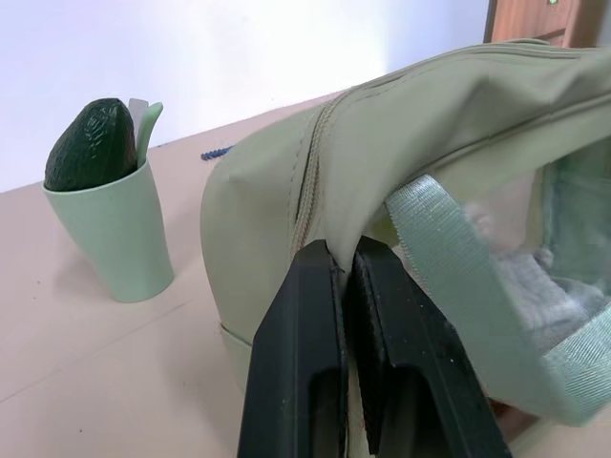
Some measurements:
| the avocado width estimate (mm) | 53 |
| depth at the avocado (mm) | 246 |
